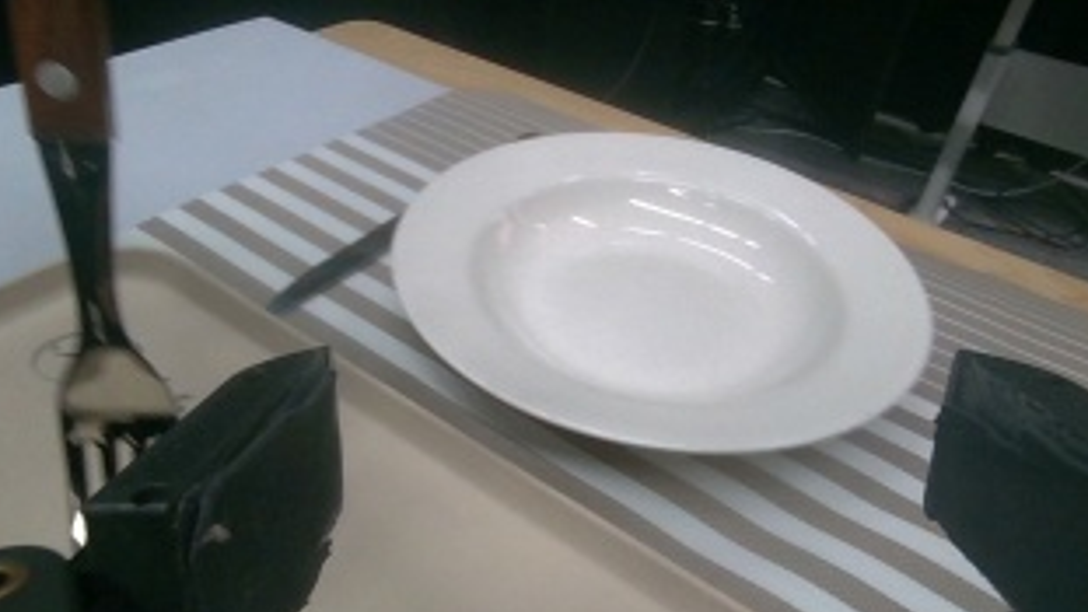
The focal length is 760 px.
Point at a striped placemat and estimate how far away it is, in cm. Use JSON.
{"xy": [792, 522], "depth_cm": 25.5}
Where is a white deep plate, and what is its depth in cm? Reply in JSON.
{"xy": [645, 281], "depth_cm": 34.1}
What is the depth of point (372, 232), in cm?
36.0
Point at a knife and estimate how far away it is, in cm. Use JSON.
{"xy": [362, 253], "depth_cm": 34.7}
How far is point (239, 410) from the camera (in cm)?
7.5
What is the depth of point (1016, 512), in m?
0.078
